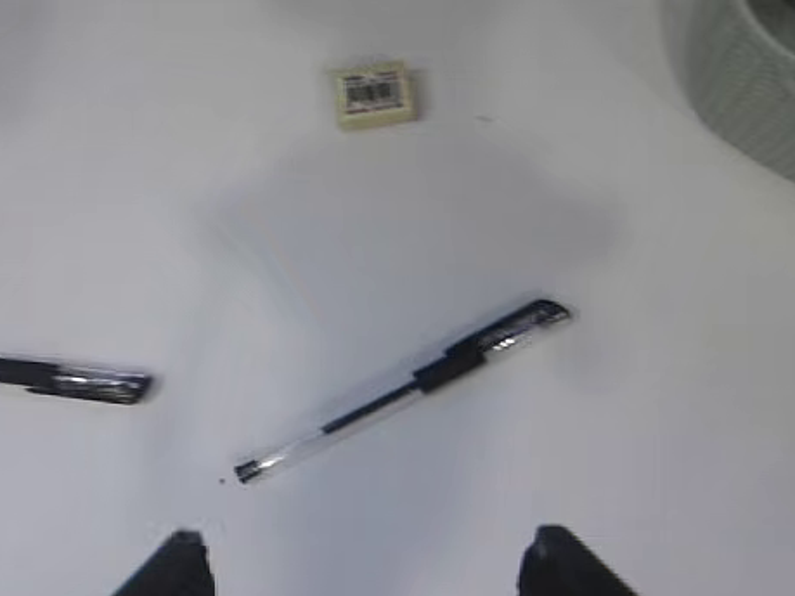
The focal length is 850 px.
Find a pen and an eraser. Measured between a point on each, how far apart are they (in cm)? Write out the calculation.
Pen: pixel (402, 392), depth ≈ 34.8 cm
Eraser: pixel (378, 90), depth ≈ 35.5 cm
Offset across the image ≈ 12.6 cm
Depth offset = 35.5 − 34.8 = 0.7 cm
Distance = √(offset across the image² + depth offset²) = √(12.6² + 0.7²) = 12.6 cm
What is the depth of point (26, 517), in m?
0.35
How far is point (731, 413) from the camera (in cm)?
34.4
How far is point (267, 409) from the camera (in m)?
0.35
